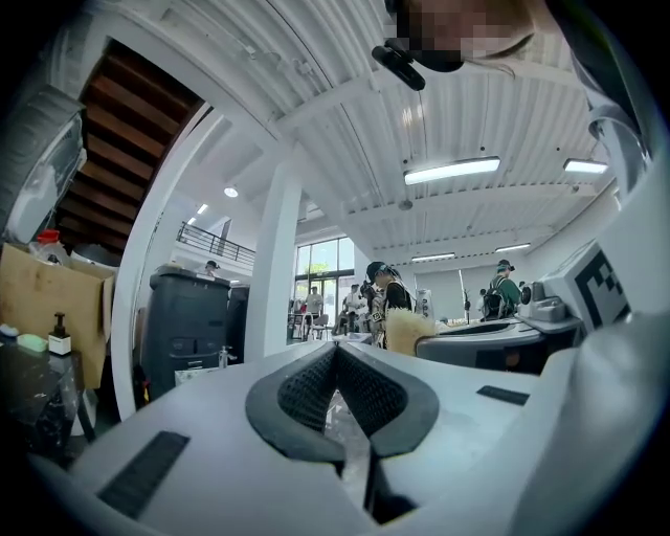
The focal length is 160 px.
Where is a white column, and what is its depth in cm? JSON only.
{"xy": [273, 272], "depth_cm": 119.5}
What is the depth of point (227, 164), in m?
2.069
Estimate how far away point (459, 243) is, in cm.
382.7
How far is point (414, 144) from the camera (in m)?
1.614
